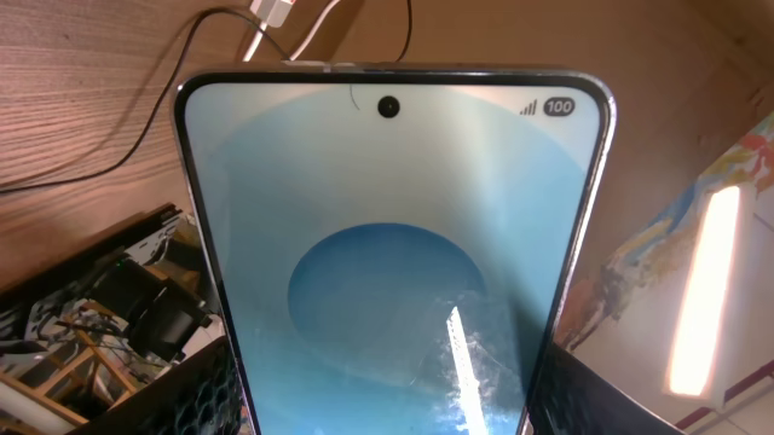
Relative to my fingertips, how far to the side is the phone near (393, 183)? 2 mm right
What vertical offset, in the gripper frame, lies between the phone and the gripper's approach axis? 48 mm up
